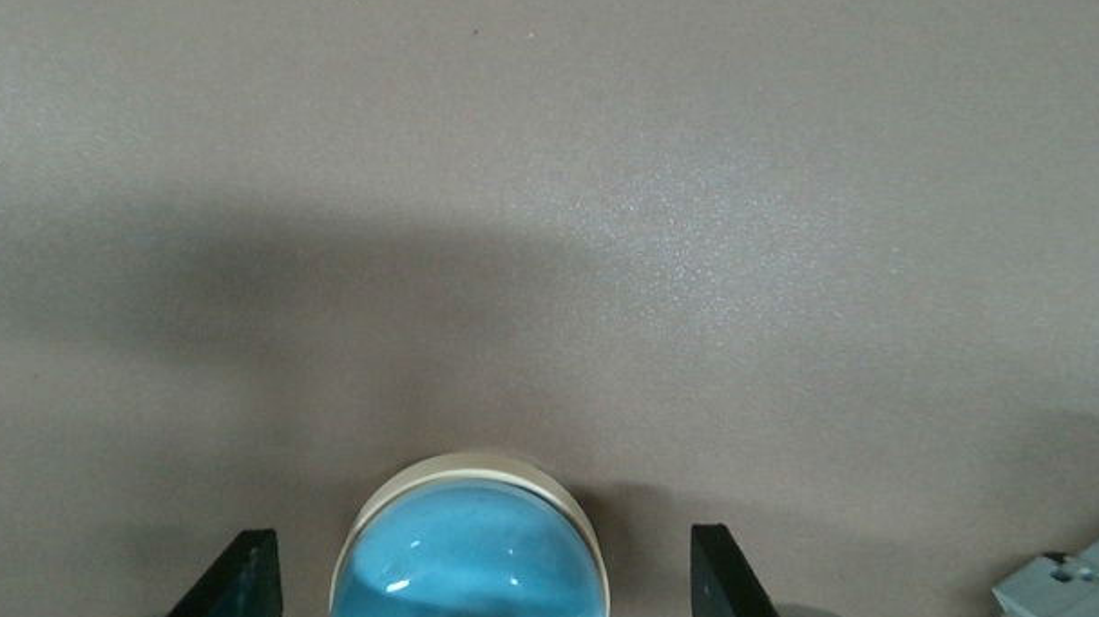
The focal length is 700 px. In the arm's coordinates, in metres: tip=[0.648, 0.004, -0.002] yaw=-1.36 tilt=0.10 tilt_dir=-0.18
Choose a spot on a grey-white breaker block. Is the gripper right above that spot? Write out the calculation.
Grey-white breaker block: pixel (1063, 601)
Going straight down, the gripper lands at: (485, 539)
Gap right in the image ≈ 0.131 m
Gap up in the image ≈ -0.014 m
Image right, in the arm's axes = (cos(yaw), sin(yaw)) = (cos(-1.36), sin(-1.36)) = (0.209, -0.978)
Image up, in the arm's axes = (-sin(yaw), cos(yaw)) = (0.978, 0.209)
Move = gap right × image right + gap up × image up = 0.131 × (0.209, -0.978) + (-0.014) × (0.978, 0.209) = (0.014, -0.131) m
New position = tip + move = (0.648, 0.004) + (0.014, -0.131) = (0.662, -0.127) m
Length of the move = √(0.014² + (-0.131)²) = 0.132 m
Lined up (within 0.02 m)? 0.132 ≥ 0.02, so no
